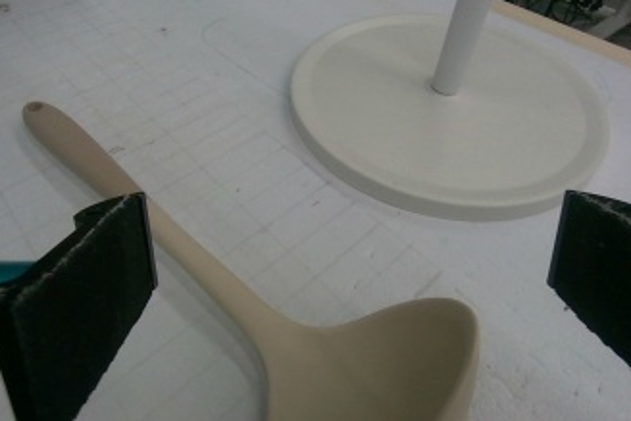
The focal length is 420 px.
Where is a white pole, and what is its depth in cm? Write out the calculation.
Position in the image: (451, 60)
Edge pixels: (451, 19), (480, 29)
Apparent size = sqrt((480 - 451)**2 + (29 - 19)**2) = 31 px
Real size ~ 1.8 cm
Distance from the camera = focal length * real size / apparent size = 420 * 1.8 / 31 = 24.4 cm
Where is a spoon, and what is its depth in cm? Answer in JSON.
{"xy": [335, 368], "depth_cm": 16.6}
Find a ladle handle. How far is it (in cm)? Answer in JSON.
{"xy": [60, 135], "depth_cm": 24.2}
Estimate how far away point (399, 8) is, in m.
0.380
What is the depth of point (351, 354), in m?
0.167
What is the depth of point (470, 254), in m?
0.211
